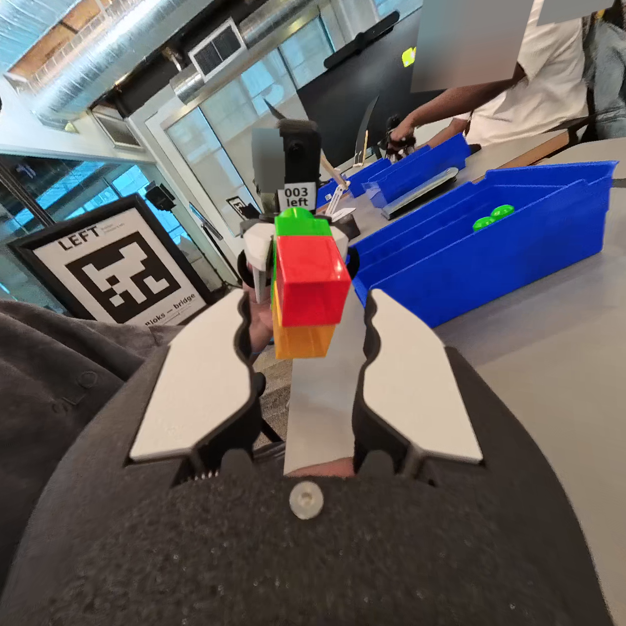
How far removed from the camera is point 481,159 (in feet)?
2.78

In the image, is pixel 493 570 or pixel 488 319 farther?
pixel 488 319

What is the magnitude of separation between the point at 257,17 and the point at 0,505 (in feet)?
16.27

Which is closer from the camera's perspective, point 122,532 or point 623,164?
point 122,532

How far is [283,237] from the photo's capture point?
0.474 feet

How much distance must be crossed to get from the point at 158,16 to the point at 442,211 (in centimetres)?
346.9

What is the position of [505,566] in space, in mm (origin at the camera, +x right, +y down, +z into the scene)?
(29, 39, 42)

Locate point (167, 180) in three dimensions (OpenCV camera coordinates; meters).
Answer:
(-2.492, -2.265, 4.591)

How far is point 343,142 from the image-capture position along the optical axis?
352.5 cm

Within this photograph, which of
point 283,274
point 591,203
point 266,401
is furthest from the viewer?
point 266,401

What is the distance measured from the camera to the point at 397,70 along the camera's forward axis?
10.445 feet

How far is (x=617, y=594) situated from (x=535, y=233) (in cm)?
30.7

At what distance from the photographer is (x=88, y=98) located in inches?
109.56

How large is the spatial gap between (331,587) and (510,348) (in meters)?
0.32

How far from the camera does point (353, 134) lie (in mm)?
3483

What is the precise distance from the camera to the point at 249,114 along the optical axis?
4.47 m

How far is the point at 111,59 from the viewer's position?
8.193ft

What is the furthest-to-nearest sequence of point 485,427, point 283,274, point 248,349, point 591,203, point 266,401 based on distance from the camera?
point 266,401 → point 591,203 → point 283,274 → point 248,349 → point 485,427

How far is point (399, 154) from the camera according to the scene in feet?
3.64

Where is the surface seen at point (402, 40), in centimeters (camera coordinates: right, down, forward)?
(100.3, -307.5, 306.0)

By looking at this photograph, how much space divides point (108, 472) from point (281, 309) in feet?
0.31

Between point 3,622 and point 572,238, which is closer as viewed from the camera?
point 3,622

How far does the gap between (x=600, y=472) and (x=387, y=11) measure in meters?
5.67
